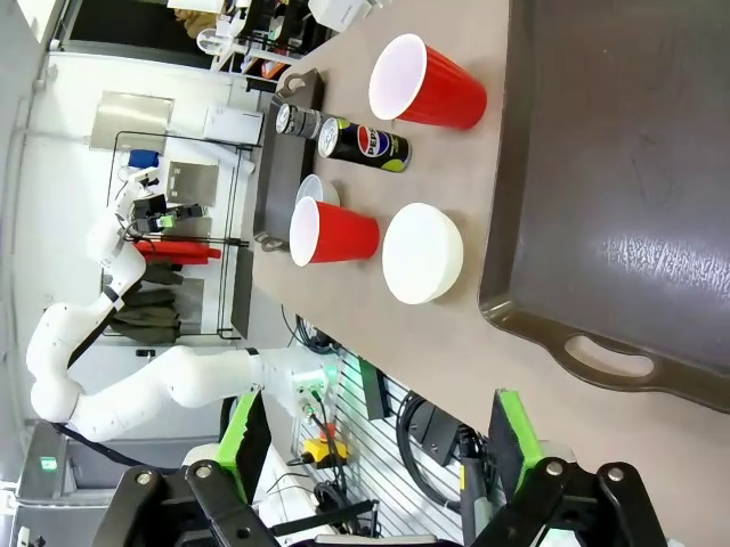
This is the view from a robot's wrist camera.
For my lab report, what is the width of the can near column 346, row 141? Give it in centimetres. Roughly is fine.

roughly 5 cm

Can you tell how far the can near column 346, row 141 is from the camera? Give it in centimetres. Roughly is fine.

Somewhere near 48 cm.

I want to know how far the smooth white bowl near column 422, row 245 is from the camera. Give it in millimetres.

Maybe 446 mm.

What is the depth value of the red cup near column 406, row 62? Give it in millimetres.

Depth: 414 mm.

